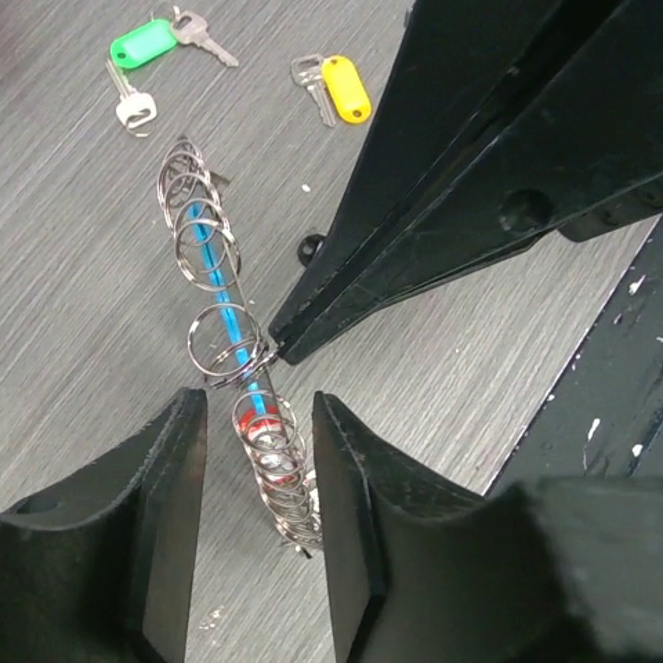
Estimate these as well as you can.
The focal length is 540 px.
As the camera sees it, on which side, left or right, is the yellow-tagged key located at 341,76 free to be touched without a sideways swipe also catching the plain key located at 188,28?
Right.

Going left to right through the image, is the yellow-tagged key located at 341,76 the first of the green-tagged key located at 138,47 and the yellow-tagged key located at 341,76 you would count?
No.

Which direction, right or left, would you tug the plain key located at 188,28 to get it nearer the middle of the image?
Right.

